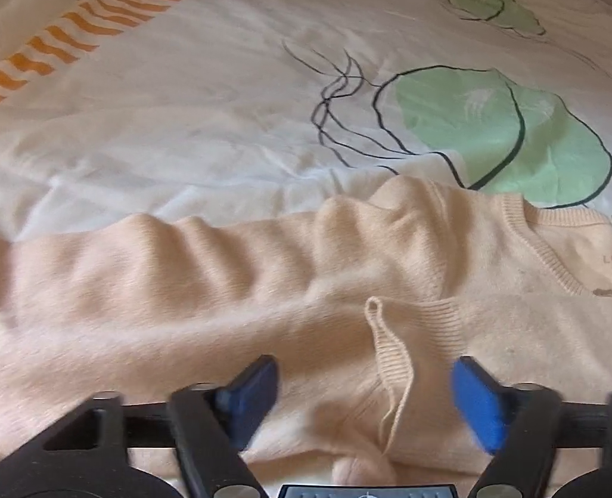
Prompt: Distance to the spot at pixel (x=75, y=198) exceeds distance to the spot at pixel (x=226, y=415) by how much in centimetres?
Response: 12.7 cm

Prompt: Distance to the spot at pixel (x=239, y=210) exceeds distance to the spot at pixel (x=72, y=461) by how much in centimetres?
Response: 16.9 cm

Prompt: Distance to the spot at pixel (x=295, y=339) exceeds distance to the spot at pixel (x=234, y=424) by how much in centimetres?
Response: 7.7 cm

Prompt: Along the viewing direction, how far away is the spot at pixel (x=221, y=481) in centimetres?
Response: 6.5 cm

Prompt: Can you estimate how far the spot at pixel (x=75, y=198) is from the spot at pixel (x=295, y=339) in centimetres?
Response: 15.0 cm

